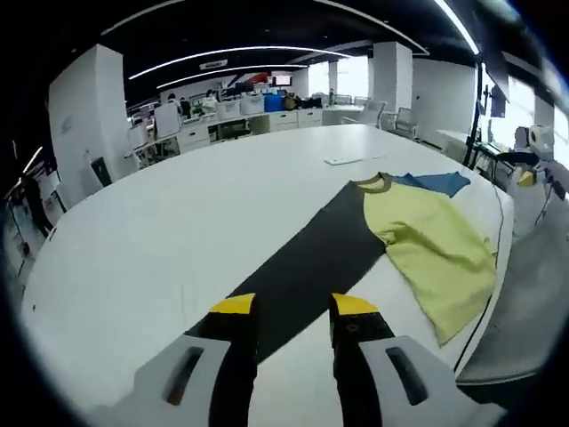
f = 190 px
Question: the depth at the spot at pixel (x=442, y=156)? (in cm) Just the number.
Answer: 73.0

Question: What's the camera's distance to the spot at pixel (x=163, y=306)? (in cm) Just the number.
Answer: 20.5

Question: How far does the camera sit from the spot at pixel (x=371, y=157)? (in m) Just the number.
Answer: 0.640

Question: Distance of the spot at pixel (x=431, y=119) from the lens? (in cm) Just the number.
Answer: 333.6

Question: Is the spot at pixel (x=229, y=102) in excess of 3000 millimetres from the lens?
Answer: No

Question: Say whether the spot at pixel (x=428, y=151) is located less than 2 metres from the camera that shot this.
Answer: Yes

